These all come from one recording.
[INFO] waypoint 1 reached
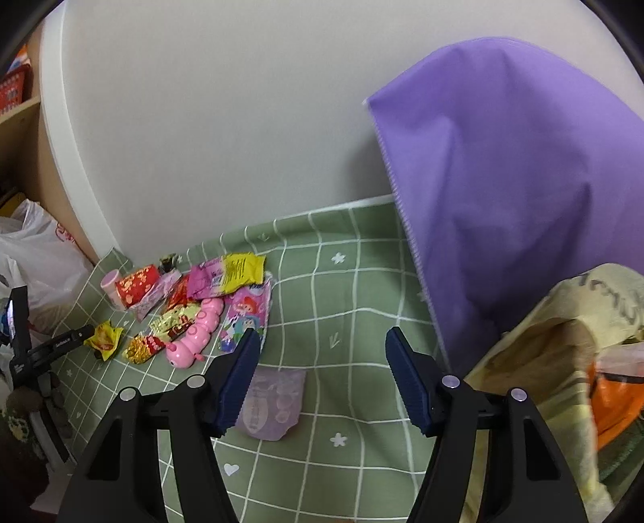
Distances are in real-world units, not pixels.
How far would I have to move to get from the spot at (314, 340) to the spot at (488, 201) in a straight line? Roughly 0.210 m in a straight line.
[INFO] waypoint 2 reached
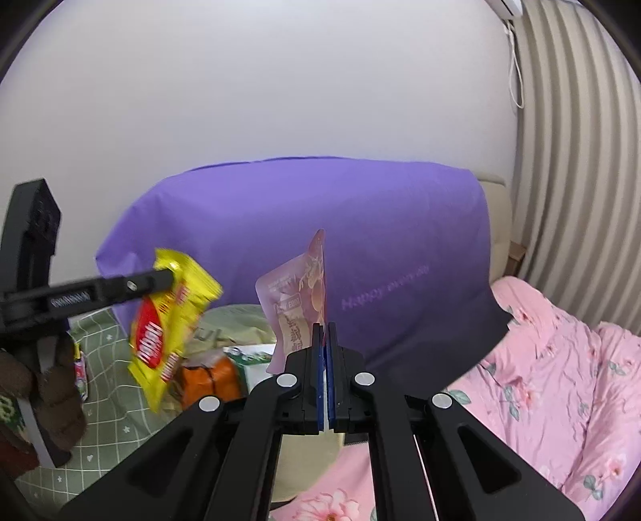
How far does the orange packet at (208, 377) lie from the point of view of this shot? Roughly 0.235 m from the viewpoint.
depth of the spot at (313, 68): Around 0.395 m.
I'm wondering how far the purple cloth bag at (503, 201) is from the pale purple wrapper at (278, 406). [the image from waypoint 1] It comes to 0.279 m.
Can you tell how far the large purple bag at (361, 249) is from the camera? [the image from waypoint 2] 0.469 m, roughly.
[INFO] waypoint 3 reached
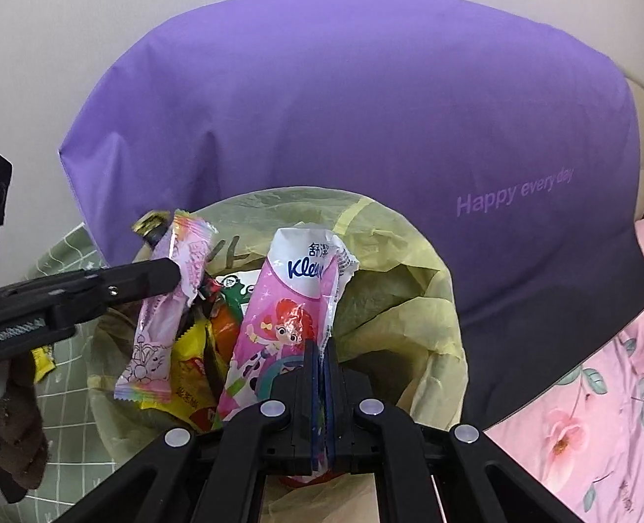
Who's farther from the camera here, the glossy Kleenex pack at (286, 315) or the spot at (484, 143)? It's the spot at (484, 143).
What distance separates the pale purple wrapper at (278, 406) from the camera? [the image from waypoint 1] Roughly 0.211 m.
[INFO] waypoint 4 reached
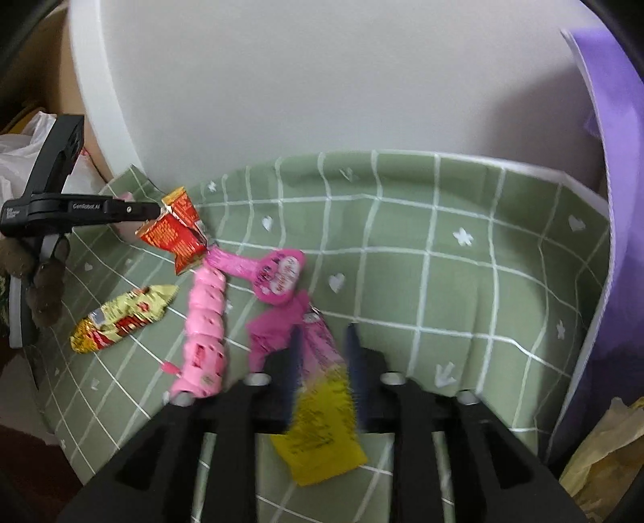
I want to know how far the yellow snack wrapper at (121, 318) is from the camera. Maybe 0.188 m.
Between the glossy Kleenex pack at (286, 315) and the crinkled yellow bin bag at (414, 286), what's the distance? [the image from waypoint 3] Close to 0.075 m.
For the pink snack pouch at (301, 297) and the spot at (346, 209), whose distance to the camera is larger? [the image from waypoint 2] Looks like the spot at (346, 209).
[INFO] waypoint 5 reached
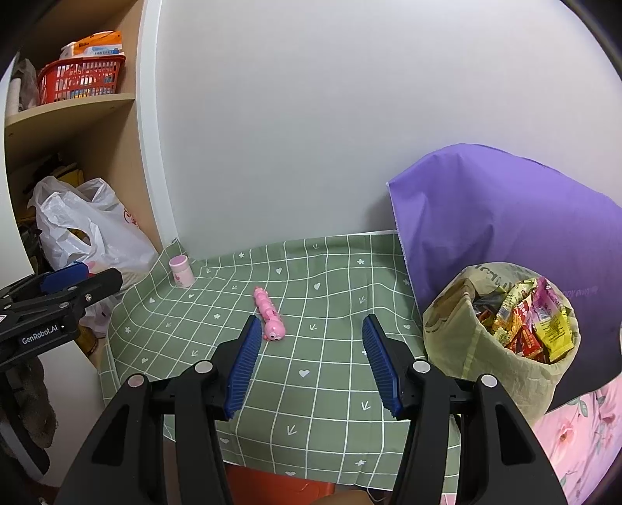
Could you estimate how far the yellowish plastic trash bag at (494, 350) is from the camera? I'd estimate 0.196 m.
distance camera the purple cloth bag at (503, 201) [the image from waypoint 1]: About 0.169 m.
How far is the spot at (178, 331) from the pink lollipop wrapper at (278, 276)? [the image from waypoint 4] That's roughly 0.107 m.
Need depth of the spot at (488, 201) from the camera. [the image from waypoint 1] 0.176 m from the camera.
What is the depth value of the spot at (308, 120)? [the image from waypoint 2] Its depth is about 0.447 m.
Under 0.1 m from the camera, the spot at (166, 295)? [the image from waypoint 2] no
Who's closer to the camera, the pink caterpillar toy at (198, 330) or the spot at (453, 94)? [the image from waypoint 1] The spot at (453, 94) is closest.
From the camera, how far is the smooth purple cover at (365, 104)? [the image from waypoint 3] 0.250 m, roughly.
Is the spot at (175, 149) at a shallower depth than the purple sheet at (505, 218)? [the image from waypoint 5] no
